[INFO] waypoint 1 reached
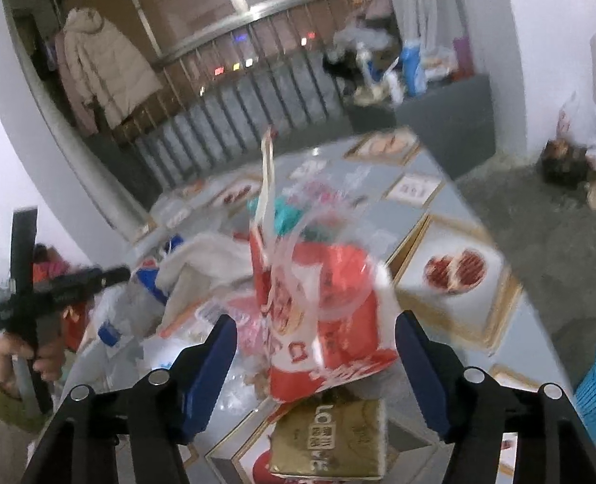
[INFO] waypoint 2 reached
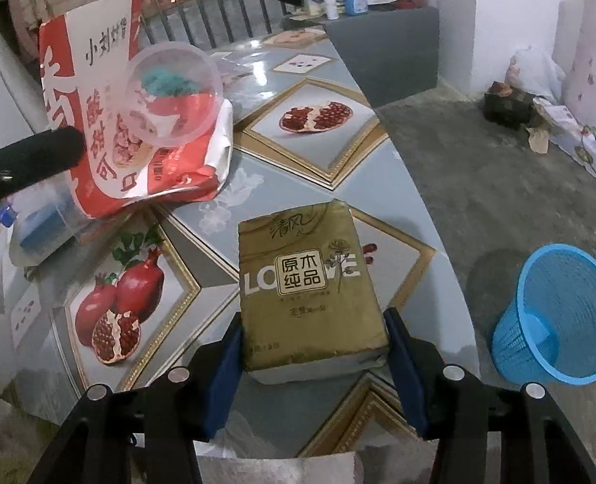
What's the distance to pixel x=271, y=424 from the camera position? About 10.9 cm from the camera.
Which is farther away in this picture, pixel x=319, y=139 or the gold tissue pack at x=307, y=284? Pixel x=319, y=139 is more distant.
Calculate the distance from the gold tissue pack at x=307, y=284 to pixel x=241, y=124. Roughly 19.8 cm in a straight line.
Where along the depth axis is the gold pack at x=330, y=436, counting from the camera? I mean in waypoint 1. Close to 15.2 cm.
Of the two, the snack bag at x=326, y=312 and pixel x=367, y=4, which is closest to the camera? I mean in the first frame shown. Should be the snack bag at x=326, y=312.
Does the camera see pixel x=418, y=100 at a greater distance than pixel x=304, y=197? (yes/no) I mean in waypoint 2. yes
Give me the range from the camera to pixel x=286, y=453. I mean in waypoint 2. Estimated at 10.2 cm.
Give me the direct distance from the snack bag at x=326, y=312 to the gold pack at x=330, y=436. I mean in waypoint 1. I get 10.2 cm.
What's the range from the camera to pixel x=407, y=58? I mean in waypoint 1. About 78.5 cm.
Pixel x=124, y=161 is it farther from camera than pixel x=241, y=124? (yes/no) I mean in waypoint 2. no
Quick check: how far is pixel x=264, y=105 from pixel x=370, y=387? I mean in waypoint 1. They're about 233.8 cm apart.
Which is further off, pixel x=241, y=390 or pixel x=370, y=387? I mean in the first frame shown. The more distant is pixel x=241, y=390.
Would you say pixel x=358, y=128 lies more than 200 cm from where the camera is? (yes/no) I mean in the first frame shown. no
